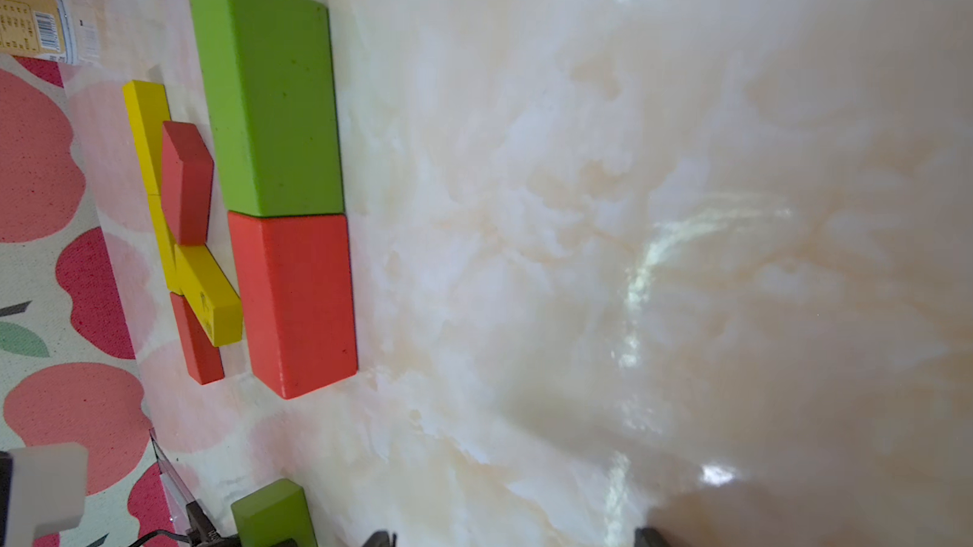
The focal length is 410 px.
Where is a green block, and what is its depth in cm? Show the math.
Pixel: (262, 28)
Edge pixels: (207, 99), (333, 88)
Size in the image = sqrt((333 - 207)^2 + (99 - 88)^2) = 126 px
Real size ≈ 3.8 cm
Depth = focal length * real size / size in the image = 410 * 3.8 / 126 = 12.4 cm
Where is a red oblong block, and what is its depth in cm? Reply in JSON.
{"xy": [210, 372], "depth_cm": 28.8}
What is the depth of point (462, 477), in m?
0.140
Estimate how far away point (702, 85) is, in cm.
7.2
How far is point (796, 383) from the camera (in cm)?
7.3
